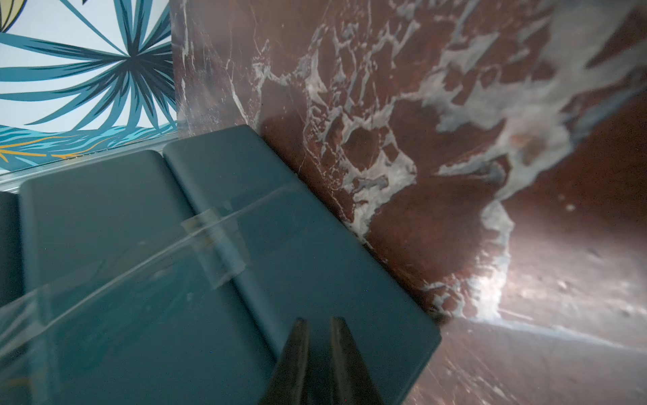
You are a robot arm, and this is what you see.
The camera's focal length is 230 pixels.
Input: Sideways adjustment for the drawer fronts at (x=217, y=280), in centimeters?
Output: left by 5.2 cm
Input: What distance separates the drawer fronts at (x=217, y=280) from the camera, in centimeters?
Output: roughly 11.5 cm
